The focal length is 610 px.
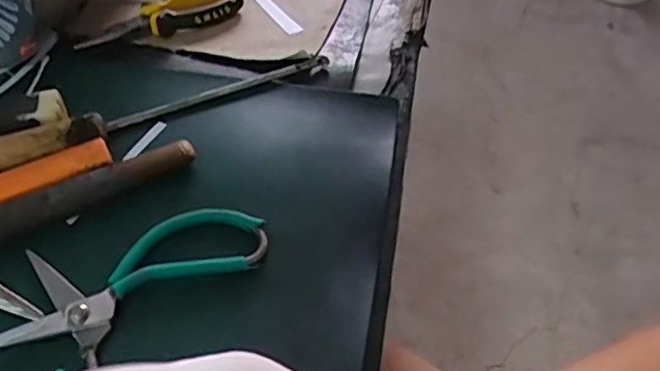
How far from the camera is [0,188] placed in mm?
399

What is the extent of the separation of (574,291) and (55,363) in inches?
50.71

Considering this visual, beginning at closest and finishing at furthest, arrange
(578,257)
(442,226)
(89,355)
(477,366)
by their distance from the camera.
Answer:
(89,355), (477,366), (578,257), (442,226)

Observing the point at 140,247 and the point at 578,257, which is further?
the point at 578,257

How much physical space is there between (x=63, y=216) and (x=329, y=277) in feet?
0.587

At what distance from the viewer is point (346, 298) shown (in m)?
0.381

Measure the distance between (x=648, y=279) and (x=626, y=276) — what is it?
0.053 m

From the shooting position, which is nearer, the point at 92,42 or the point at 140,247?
the point at 140,247

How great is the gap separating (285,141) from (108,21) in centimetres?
24.3

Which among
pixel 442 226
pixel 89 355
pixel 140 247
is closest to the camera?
pixel 89 355

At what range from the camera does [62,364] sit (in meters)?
0.325

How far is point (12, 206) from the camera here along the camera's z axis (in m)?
0.388

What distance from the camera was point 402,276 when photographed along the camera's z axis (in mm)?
1406

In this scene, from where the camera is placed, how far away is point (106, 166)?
1.353 feet

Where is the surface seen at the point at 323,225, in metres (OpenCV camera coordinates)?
(-0.005, 0.027, 0.413)

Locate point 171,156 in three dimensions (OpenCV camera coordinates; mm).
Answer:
(-111, -20, 426)

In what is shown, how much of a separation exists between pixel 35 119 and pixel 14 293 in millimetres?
140

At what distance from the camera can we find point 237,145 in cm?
45.0

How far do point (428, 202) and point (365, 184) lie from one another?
4.091 ft

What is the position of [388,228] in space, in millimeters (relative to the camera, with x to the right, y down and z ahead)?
(40, 30, 422)

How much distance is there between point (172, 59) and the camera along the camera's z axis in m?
0.547

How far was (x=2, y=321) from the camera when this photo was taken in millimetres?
346

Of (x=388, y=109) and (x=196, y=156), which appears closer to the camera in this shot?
(x=196, y=156)
